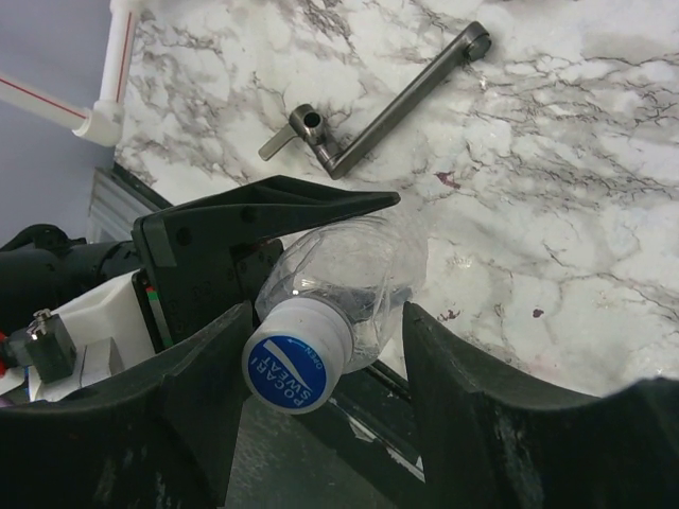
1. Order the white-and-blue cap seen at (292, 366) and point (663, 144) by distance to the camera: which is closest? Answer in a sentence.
It's the white-and-blue cap seen at (292, 366).
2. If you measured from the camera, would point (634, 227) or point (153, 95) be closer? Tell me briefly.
Point (634, 227), it seems.
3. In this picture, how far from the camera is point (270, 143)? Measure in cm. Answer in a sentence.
It's about 46 centimeters away.
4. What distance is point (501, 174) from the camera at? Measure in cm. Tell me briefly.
37 centimeters from the camera.
